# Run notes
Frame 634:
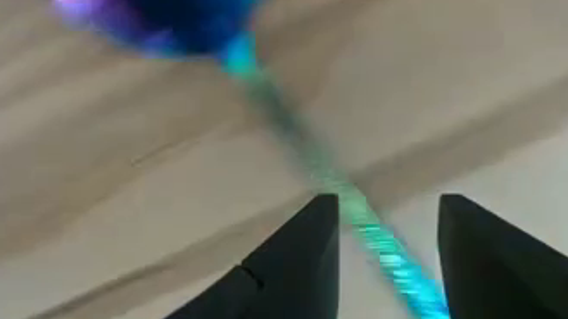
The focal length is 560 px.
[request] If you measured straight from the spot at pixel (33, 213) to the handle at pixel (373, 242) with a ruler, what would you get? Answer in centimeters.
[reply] 11.0
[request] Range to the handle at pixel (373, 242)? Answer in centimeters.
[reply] 19.8
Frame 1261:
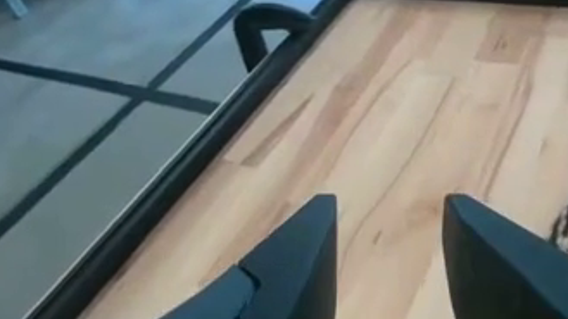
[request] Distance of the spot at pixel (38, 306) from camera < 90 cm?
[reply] Yep
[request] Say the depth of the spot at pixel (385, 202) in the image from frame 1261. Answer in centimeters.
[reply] 44.0
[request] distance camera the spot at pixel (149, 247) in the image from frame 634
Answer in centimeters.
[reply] 19.0
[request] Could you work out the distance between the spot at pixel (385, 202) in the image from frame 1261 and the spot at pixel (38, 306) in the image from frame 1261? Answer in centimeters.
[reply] 27.6
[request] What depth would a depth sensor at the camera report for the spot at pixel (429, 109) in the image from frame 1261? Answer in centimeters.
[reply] 50.4
